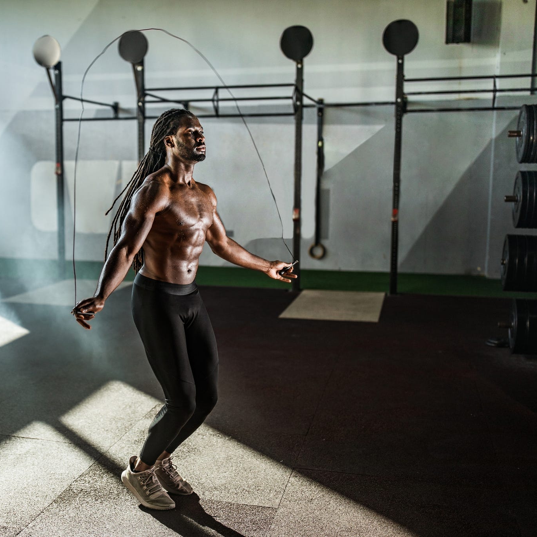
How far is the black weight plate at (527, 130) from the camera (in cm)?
450.8
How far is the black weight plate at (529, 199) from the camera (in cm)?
449.2
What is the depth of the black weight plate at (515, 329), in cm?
464.8
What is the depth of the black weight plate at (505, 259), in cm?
469.5
